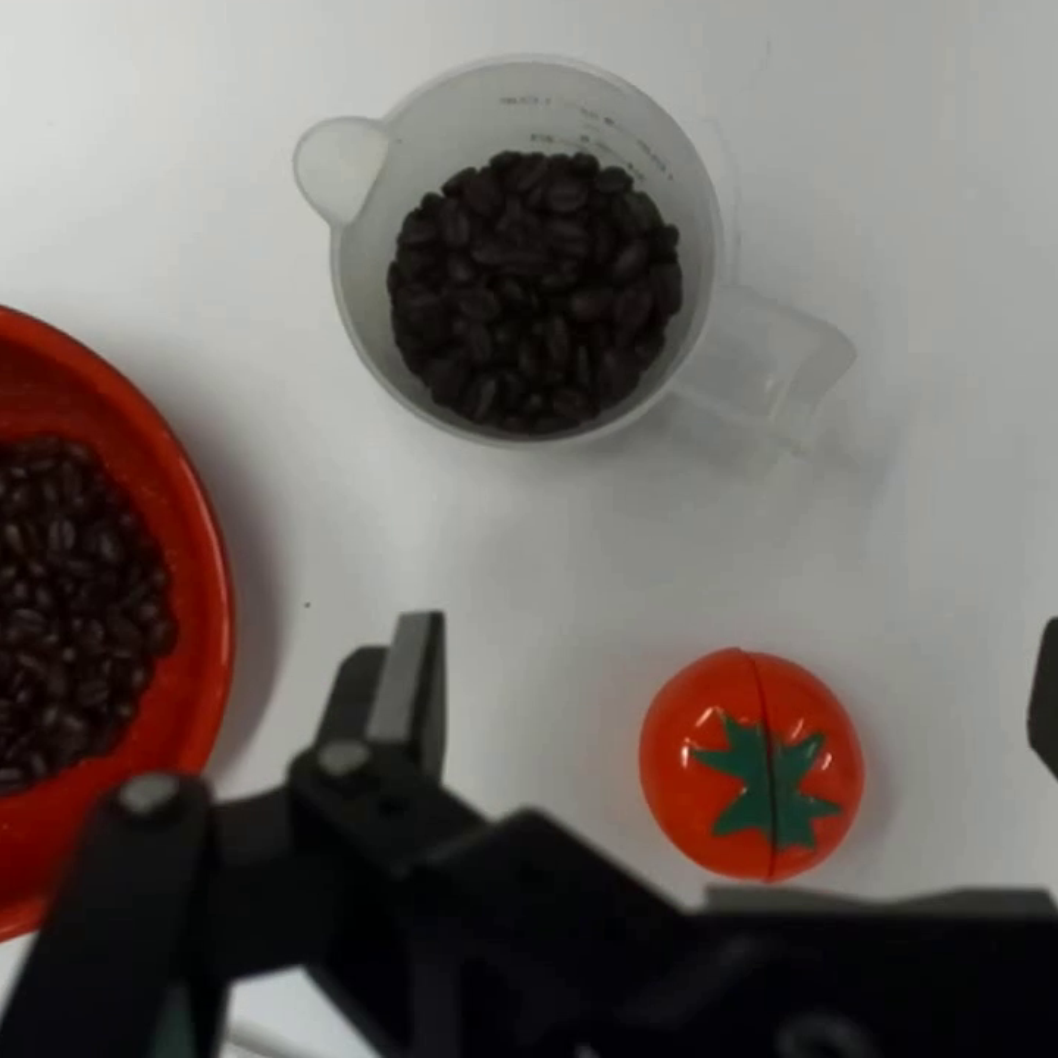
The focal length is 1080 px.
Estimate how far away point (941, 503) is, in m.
0.311
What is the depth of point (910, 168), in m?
0.309
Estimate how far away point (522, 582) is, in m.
0.315
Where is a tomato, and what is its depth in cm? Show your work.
Position in the image: (694, 781)
Endpoints: (667, 682), (835, 849)
Span in pixels = sqrt((835 - 667)^2 + (849 - 682)^2) = 237 px
Physical span ≈ 5.9 cm
Distance from the camera = focal length * physical span / span in pixels = 1080 * 5.9 / 237 = 26.9 cm
